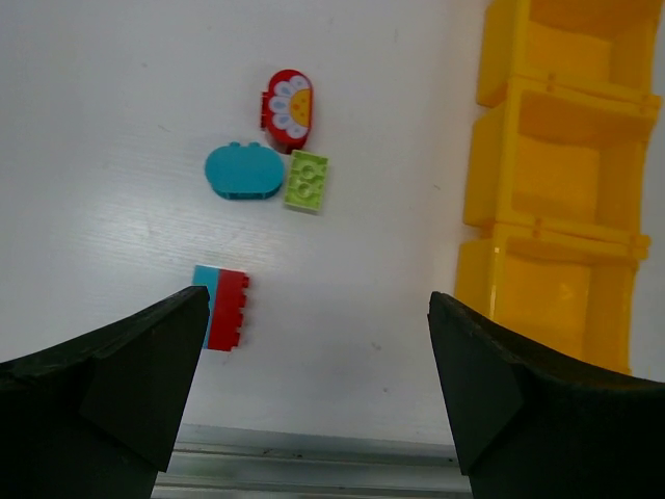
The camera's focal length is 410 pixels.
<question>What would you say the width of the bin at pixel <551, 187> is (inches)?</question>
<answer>6.5 inches.</answer>
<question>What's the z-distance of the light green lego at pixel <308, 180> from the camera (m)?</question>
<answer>0.352 metres.</answer>
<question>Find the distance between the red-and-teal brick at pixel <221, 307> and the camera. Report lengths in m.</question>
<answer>0.319 metres.</answer>
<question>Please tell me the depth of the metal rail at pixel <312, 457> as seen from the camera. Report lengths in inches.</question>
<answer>14.2 inches.</answer>
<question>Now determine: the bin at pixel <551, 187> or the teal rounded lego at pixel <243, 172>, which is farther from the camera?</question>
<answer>The bin.</answer>
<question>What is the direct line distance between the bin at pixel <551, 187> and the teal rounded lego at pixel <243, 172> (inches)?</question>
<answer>11.9 inches.</answer>
